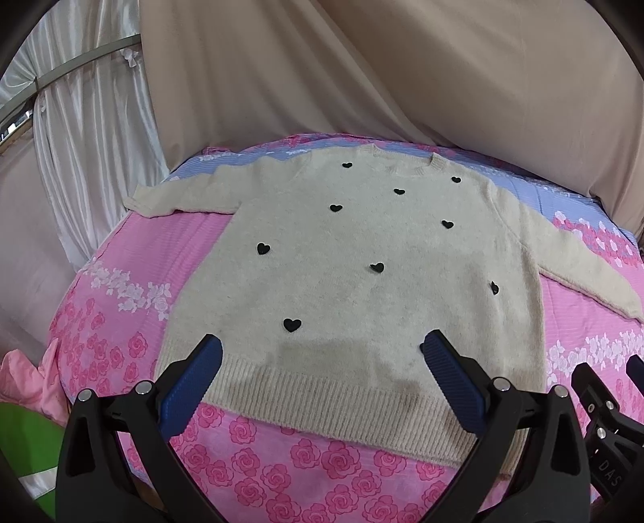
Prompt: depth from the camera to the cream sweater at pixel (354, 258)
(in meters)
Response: Depth: 0.327m.

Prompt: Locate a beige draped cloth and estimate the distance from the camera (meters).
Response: (403, 73), 0.392m

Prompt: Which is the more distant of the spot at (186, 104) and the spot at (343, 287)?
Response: The spot at (186, 104) is deeper.

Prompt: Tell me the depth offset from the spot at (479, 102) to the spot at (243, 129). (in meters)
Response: The gap is 0.255m.

